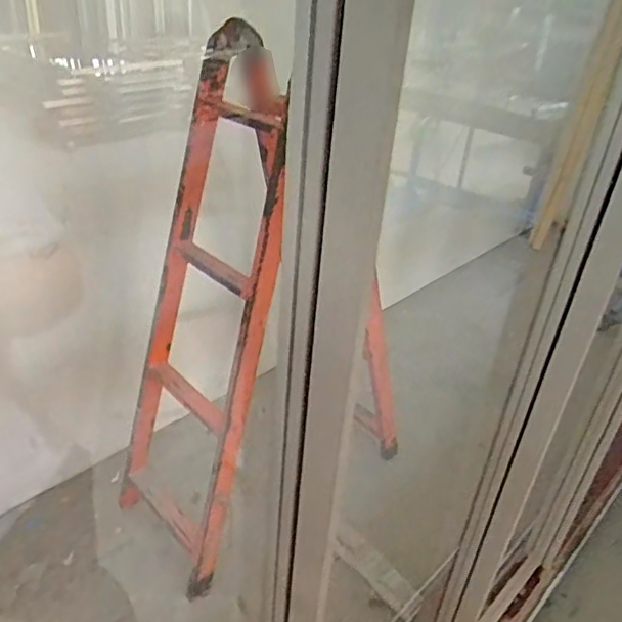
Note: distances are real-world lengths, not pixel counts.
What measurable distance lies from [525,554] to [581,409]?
46.0 centimetres

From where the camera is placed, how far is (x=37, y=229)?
1.67 meters

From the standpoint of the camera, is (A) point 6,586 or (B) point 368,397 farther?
(B) point 368,397

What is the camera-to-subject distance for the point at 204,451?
1.99m

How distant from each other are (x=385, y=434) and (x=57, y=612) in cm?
114.2

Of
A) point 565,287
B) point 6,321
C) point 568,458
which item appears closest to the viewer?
point 565,287

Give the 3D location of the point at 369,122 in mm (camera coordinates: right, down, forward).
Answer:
(36, -115, 348)

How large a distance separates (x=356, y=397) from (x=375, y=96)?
1.72 meters

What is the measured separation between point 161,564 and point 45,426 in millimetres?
561

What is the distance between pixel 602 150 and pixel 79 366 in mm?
1643

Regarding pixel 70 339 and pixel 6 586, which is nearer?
pixel 6 586

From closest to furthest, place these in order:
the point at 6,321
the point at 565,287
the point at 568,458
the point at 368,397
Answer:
the point at 565,287 → the point at 568,458 → the point at 6,321 → the point at 368,397

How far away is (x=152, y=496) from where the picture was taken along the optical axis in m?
1.73

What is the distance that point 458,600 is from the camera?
1258 millimetres

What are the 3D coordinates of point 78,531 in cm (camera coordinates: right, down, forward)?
(-70.8, 67.1, 174.5)

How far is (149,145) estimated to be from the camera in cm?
174.0

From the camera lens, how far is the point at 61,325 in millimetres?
1812

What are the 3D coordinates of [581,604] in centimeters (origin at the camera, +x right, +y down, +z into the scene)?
(75.9, 82.2, 160.9)

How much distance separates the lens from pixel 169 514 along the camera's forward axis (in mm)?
1697

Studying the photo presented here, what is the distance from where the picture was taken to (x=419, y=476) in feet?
6.96

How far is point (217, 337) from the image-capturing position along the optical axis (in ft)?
5.09

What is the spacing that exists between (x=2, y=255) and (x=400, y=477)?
1.54 meters

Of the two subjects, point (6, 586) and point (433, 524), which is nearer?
point (6, 586)
